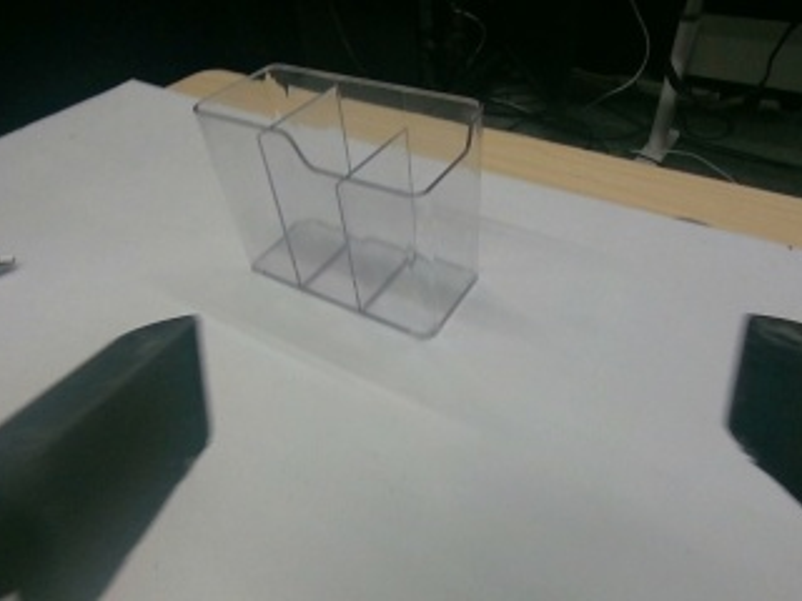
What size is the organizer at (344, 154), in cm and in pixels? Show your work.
Real size ~ 13.6 cm
Edge pixels: (219, 176), (478, 223)
Size in the image = sqrt((478 - 219)**2 + (223 - 176)**2) = 263 px
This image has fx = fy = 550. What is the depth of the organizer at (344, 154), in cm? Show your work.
Distance = focal length * real size / size in the image = 550 * 13.6 / 263 = 28.4 cm
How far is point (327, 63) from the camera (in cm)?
147.0
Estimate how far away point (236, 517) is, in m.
0.21
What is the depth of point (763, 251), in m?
0.31
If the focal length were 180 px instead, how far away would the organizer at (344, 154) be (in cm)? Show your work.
Distance = focal length * real size / size in the image = 180 * 13.6 / 263 = 9.3 cm
